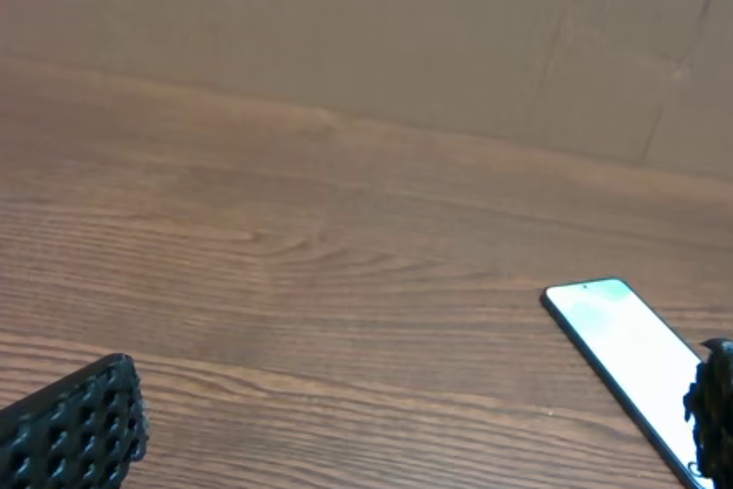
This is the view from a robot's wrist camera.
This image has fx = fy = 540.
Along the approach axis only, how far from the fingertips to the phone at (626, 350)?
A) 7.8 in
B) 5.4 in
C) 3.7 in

A) 7.8 in

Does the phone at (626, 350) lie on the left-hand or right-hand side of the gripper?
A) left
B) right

B) right

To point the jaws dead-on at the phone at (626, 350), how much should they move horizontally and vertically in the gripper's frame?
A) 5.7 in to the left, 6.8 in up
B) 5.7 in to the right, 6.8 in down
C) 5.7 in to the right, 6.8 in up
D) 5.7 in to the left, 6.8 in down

B) 5.7 in to the right, 6.8 in down

